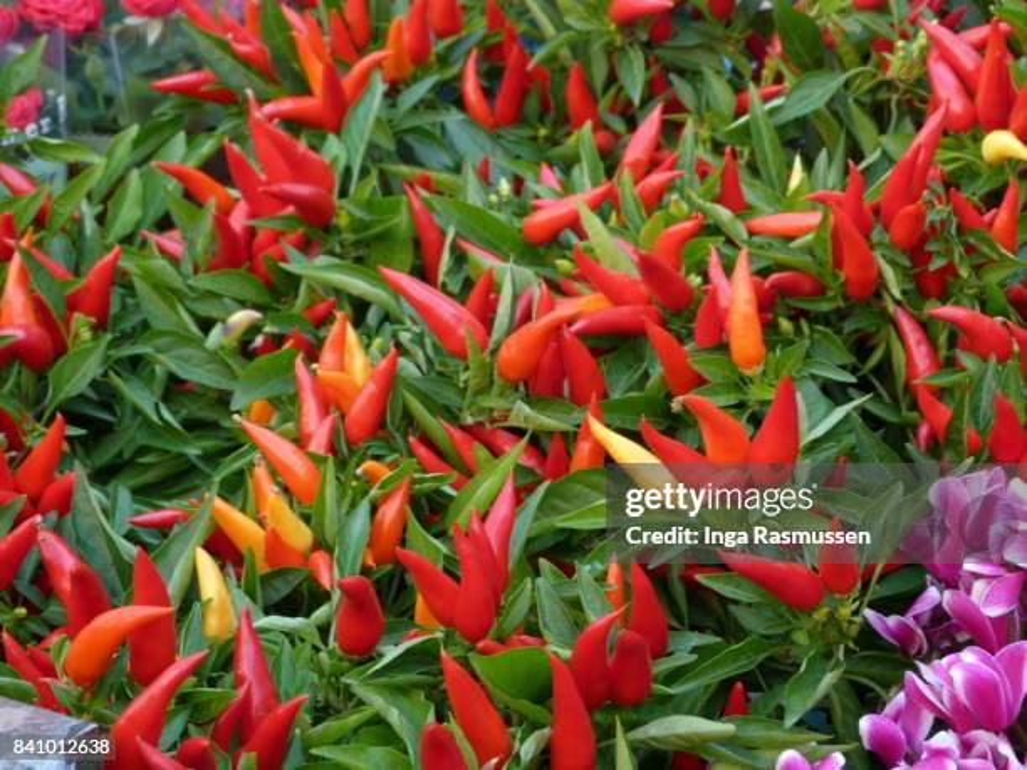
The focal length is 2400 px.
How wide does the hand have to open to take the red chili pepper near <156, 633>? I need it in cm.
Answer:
~1.4 cm.
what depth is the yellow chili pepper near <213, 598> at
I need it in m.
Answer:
~0.783 m.
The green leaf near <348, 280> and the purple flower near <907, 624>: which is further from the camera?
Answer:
The green leaf.
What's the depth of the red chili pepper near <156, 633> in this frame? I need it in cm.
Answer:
~74.4 cm.
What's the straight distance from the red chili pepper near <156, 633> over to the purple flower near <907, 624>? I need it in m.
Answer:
~0.237 m.
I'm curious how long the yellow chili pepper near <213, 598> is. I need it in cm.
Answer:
~3.0 cm.
